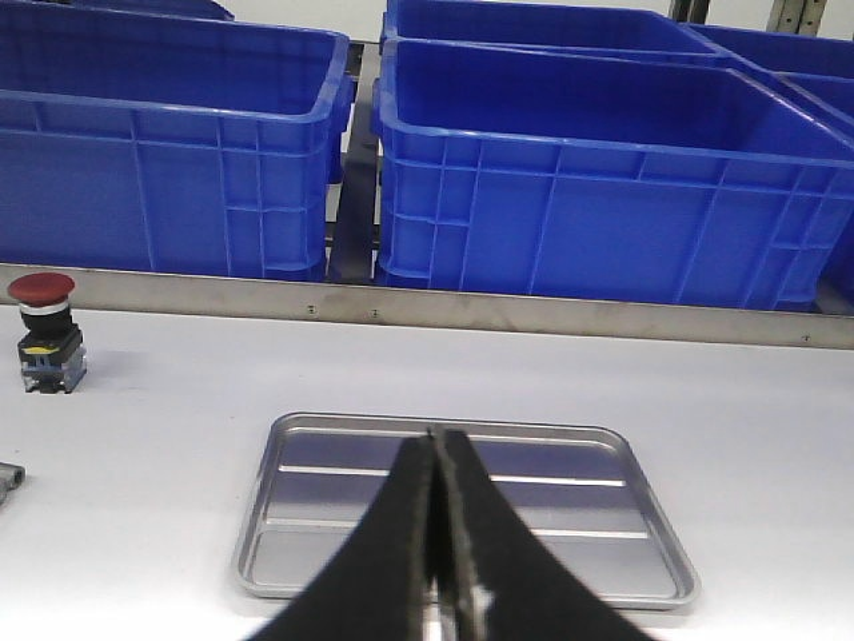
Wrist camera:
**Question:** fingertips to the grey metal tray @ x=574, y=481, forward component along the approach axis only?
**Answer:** 25.2 cm

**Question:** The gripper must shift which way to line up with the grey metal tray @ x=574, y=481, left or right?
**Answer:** right

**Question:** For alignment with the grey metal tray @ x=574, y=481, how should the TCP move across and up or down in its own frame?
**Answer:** 9.0 cm right, 17.8 cm down

